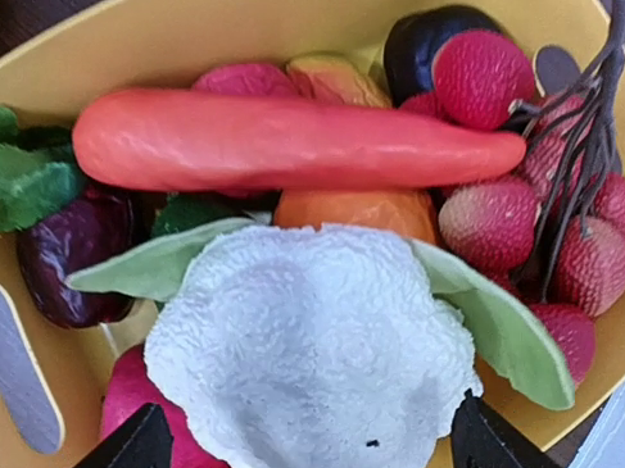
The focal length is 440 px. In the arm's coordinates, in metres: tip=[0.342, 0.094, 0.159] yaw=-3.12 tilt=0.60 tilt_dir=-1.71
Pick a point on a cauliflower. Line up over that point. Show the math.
Cauliflower: at (311, 357)
Spot straight below the gripper: (304, 407)
Offset right in the picture: about 0.002 m
Offset up in the picture: about 0.014 m
Picture right, in the arm's axes = (cos(yaw), sin(yaw)) = (cos(-3.12), sin(-3.12)) = (-1.000, -0.022)
Picture up, in the arm's axes = (-sin(yaw), cos(yaw)) = (0.022, -1.000)
Move = offset right * picture right + offset up * picture up = 0.002 * (-1.000, -0.022) + 0.014 * (0.022, -1.000) = (-0.002, -0.014) m
Target = tip + move = (0.342, 0.094) + (-0.002, -0.014) = (0.340, 0.080) m
Distance to move = sqrt((-0.002)^2 + (-0.014)^2) = 0.014 m
Lined up already (within 0.02 m)? 0.014 < 0.02, so yes
